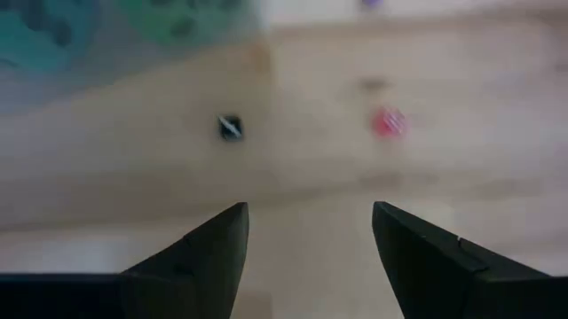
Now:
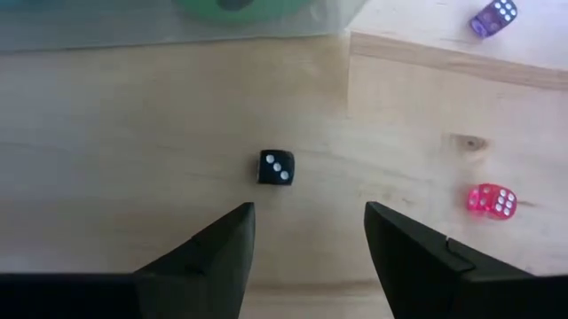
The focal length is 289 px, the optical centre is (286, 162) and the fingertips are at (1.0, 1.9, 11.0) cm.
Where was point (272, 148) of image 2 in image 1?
[227, 115]
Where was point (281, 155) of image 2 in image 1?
[234, 119]
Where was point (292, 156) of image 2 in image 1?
[241, 119]
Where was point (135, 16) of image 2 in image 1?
[128, 54]
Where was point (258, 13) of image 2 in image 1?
[203, 32]
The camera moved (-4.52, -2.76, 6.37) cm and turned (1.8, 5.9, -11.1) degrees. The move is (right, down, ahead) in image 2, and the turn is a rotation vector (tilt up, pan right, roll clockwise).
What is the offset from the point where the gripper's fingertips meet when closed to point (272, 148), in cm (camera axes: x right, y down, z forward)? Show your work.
Match in image 1: (227, 115)
Lens distortion: small
Corrected for the turn = (227, 115) rotated by (-1.8, -5.9, 11.1) degrees = (205, 110)
Shift in x = 205 - 272 = -67 px
Pixels from centre = 205 - 286 = -81 px
Depth = (focal length · move right - pixels from centre · move ahead) / shift = (289 · (-4.52) - (-81) · 6.37) / (-67) = (-1306.28 - (-515.97)) / (-67) = -790.31 / (-67) = 11.8 cm
Right of the camera = (x - centre x) · depth / focal length = (272 - 286) · 11.8 / 289 = -0.6 cm
Down from the camera = (y - centre y) · depth / focal length = (148 - 162) · 11.8 / 289 = -0.6 cm
From the fingertips = (right, down, depth) - fingertips = (-0.6, -0.6, 11.8) - (1.0, 1.9, 11.0) = (-1.6, -2.5, 0.8) cm
If I closed now, would that point be between the fingertips? no
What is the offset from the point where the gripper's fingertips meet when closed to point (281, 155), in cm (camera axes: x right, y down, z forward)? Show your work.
Match in image 1: (234, 119)
Lens distortion: small
Corrected for the turn = (234, 119) rotated by (-1.8, -5.9, 11.1) degrees = (212, 115)
Shift in x = 212 - 281 = -69 px
Pixels from centre = 212 - 286 = -74 px
Depth = (focal length · move right - pixels from centre · move ahead) / shift = (289 · (-4.52) - (-74) · 6.37) / (-69) = (-1306.28 - (-471.38)) / (-69) = -834.9 / (-69) = 12.1 cm
Right of the camera = (x - centre x) · depth / focal length = (281 - 286) · 12.1 / 289 = -0.2 cm
Down from the camera = (y - centre y) · depth / focal length = (155 - 162) · 12.1 / 289 = -0.3 cm
From the fingertips = (right, down, depth) - fingertips = (-0.2, -0.3, 12.1) - (1.0, 1.9, 11.0) = (-1.2, -2.2, 1.1) cm
If I closed now, would that point be between the fingertips? no
